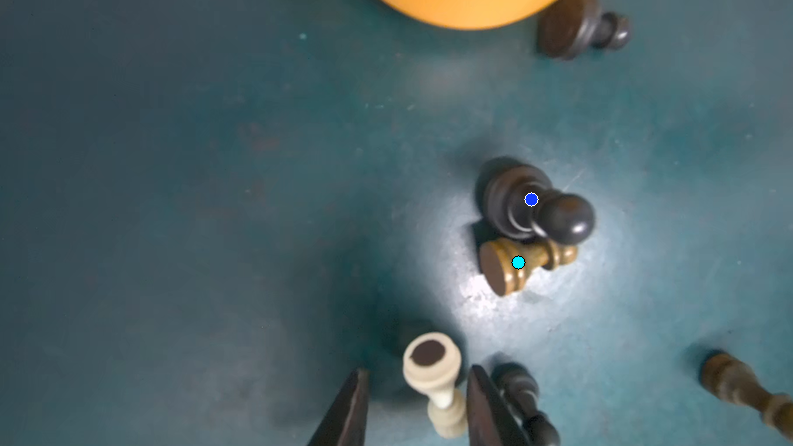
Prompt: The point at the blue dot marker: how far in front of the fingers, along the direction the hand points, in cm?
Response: about 0.5 cm

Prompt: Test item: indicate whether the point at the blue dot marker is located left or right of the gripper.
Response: right

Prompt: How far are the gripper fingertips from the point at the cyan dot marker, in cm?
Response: about 5.2 cm

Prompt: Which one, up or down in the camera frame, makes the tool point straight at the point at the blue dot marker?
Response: up

